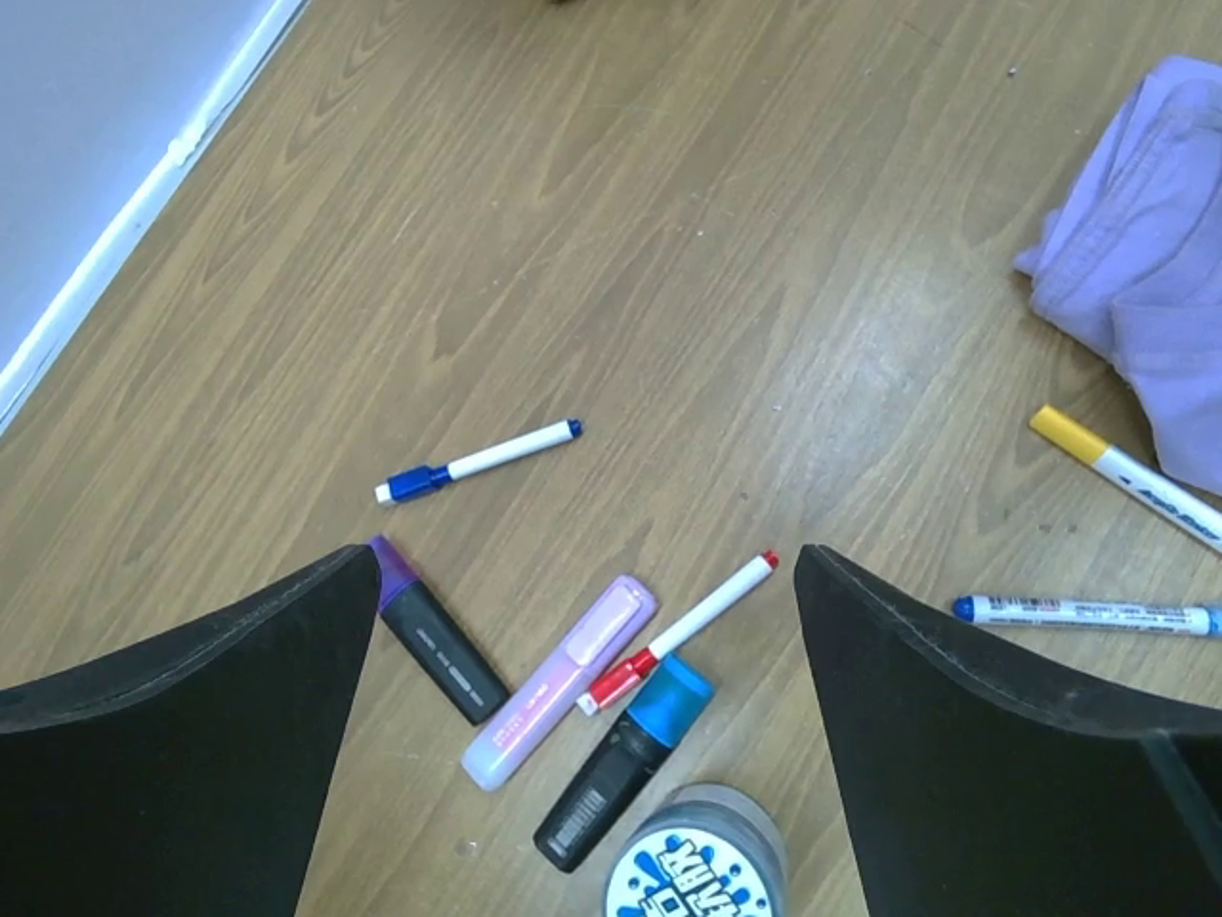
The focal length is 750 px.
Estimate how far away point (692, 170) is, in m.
0.40
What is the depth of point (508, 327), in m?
0.41
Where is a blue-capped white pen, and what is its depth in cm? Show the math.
Location: (426, 478)
Opposite edges: (375, 496), (581, 427)
Apparent span = √((581 - 375)² + (496 - 427)²) = 217 px
Real span ≈ 11.4 cm
Distance = focal length · real span / apparent span = 750 · 11.4 / 217 = 39.4 cm
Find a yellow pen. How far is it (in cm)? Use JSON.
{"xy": [1093, 449], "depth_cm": 31.7}
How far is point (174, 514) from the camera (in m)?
0.43
